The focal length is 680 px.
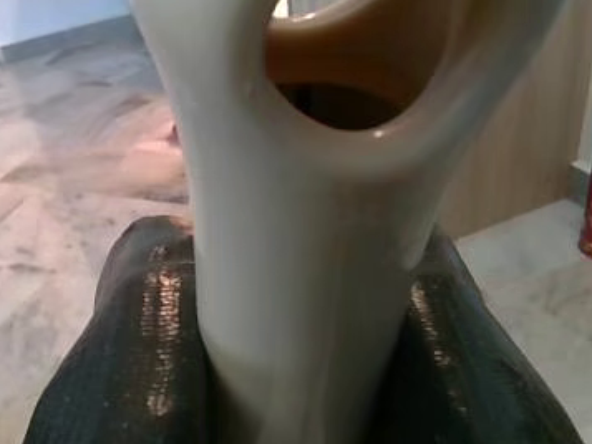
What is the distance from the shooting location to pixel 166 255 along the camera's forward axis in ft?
0.240

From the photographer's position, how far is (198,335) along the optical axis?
6.8 cm

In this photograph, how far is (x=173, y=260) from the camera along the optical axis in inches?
2.84

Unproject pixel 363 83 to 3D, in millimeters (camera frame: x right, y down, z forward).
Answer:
(7, -14, 68)

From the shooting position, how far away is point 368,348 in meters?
0.065

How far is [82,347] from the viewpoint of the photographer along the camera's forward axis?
0.071 meters

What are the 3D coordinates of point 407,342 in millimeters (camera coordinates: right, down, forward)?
(12, 13, 73)

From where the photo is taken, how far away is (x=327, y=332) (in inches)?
2.42

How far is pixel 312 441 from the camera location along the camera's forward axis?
7.3 cm

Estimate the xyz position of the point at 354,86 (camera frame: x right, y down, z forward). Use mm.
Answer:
(6, -13, 67)

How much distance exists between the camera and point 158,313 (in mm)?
68

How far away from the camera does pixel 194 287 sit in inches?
2.70
